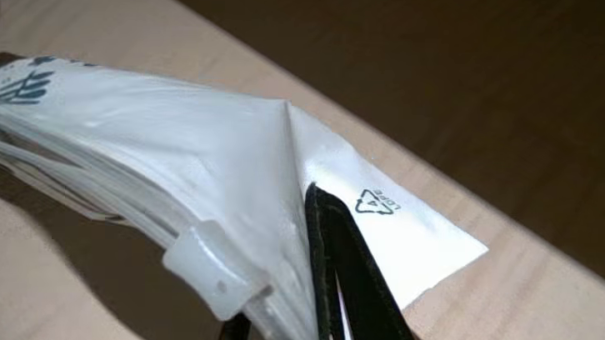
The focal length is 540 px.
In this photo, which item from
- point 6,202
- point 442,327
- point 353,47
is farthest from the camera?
point 353,47

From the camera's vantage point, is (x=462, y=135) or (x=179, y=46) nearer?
(x=462, y=135)

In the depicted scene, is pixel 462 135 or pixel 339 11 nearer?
pixel 462 135

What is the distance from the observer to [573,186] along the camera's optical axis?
0.253 metres

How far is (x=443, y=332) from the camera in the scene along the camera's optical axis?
21.9cm

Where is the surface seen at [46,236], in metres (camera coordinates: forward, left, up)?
(0.245, 0.122, -0.031)

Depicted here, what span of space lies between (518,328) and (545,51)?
14.9cm

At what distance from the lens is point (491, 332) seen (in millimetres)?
218

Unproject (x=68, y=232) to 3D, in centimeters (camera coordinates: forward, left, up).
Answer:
(24.6, 11.1, -2.9)

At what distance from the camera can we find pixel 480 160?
261mm

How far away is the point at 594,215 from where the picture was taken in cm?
24.5

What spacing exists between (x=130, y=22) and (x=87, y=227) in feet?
0.433

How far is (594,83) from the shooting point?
11.13 inches

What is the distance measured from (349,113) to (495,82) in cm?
7.5

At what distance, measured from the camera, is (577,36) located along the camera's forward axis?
299mm

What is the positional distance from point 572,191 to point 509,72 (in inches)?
2.77

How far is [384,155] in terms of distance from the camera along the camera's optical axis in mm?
264
